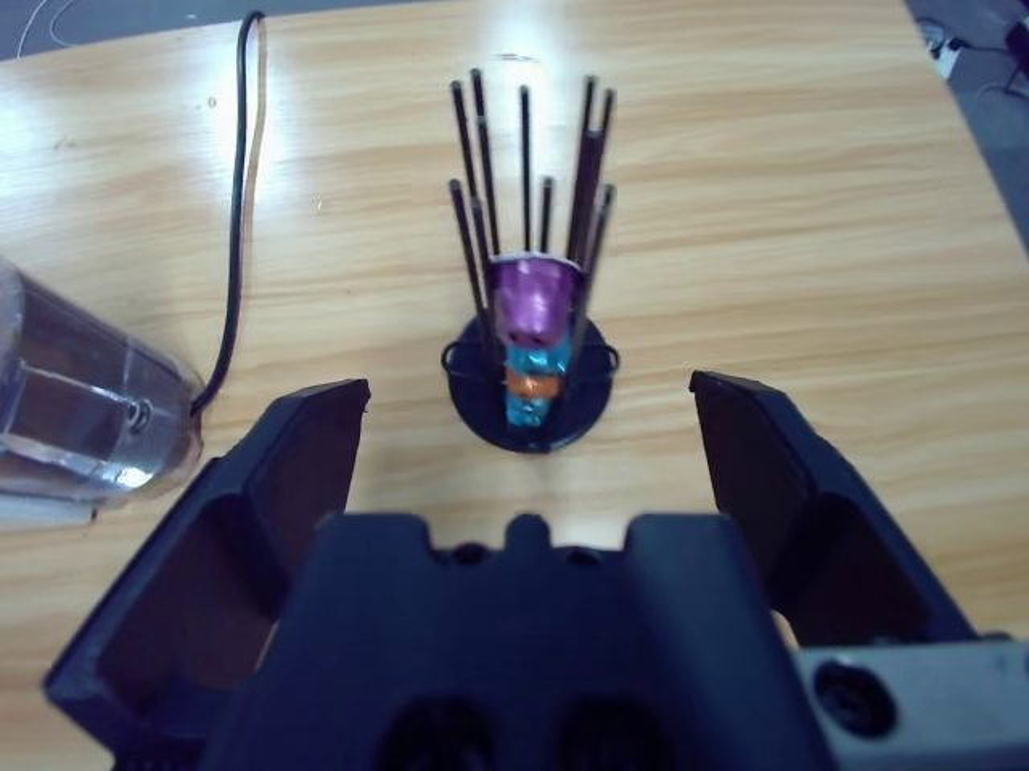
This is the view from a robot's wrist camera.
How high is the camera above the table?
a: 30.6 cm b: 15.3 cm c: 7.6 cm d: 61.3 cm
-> a
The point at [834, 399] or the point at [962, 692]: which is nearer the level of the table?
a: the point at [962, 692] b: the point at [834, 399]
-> b
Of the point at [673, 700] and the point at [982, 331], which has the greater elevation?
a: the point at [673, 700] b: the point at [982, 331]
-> a
